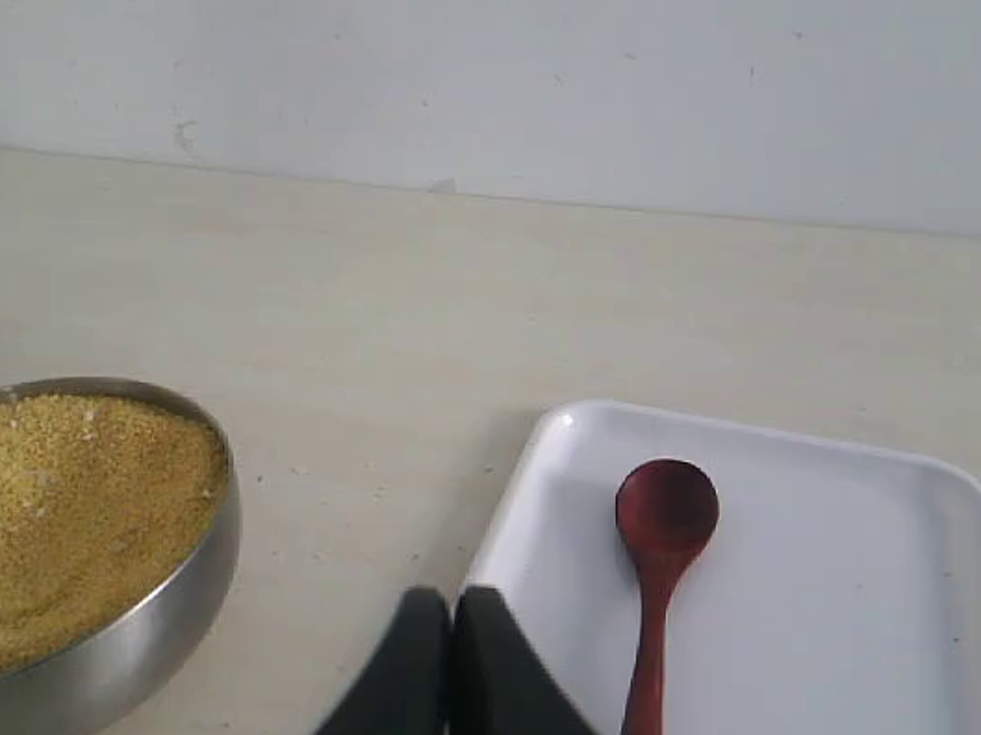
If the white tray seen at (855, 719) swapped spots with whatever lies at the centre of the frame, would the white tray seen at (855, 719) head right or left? left
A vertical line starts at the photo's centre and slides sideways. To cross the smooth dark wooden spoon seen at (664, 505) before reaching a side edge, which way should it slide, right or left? right
